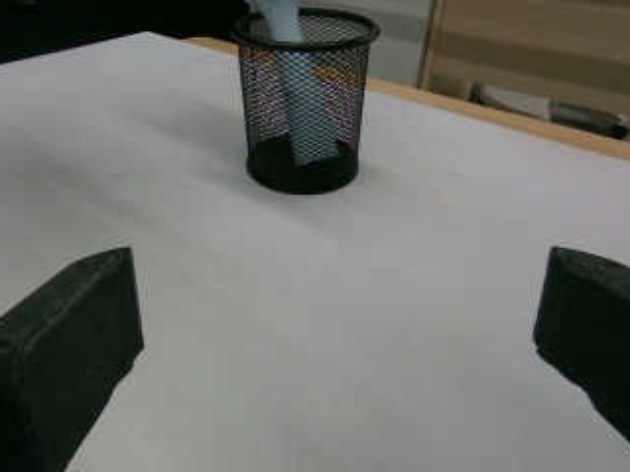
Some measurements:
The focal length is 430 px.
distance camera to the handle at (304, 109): 0.255 m
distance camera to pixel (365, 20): 0.273 m
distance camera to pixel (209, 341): 0.192 m
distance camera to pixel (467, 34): 1.329 m
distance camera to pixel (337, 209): 0.279 m
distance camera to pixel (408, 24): 1.378 m
